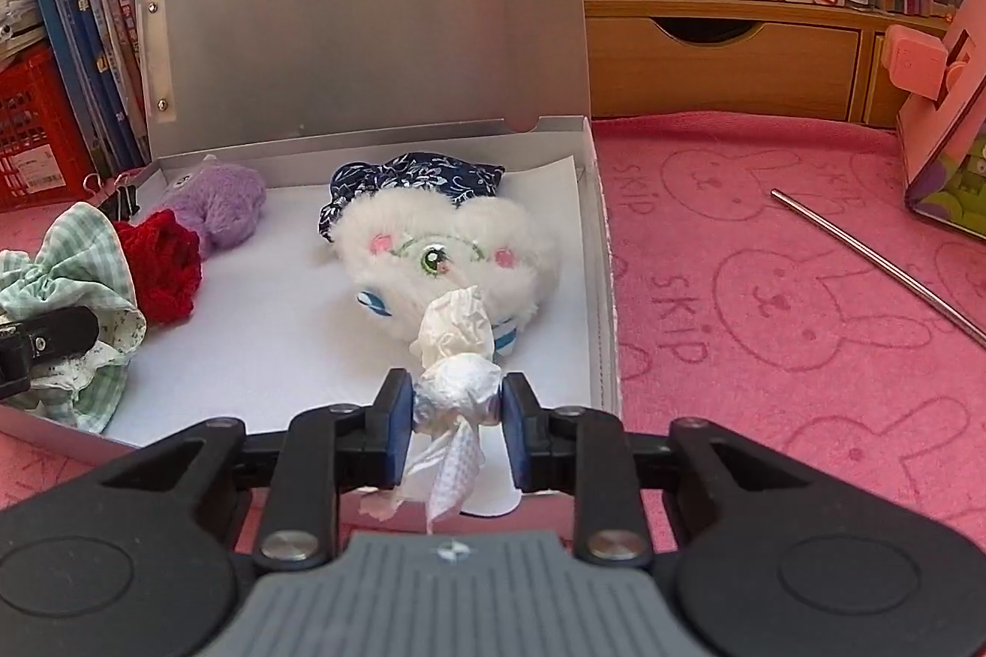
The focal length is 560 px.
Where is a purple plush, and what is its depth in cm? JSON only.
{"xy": [220, 205], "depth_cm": 29.5}
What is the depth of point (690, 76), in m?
0.328
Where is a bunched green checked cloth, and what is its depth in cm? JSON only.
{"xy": [64, 276], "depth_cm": 20.4}
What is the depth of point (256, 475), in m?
0.084
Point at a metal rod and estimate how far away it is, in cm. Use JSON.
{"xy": [915, 288], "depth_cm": 19.9}
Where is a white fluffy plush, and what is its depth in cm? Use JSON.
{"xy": [453, 253], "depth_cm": 21.0}
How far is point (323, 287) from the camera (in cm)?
26.3
